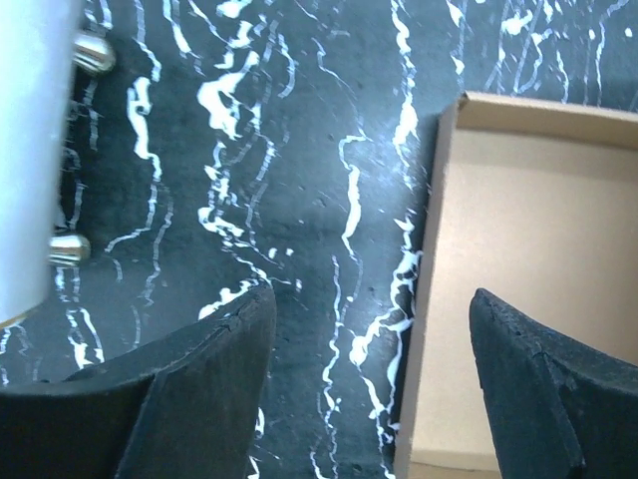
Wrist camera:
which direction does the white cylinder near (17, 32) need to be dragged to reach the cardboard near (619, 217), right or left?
Right
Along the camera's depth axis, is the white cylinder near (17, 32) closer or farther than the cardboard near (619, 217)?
Closer
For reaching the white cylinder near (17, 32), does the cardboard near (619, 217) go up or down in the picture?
Up
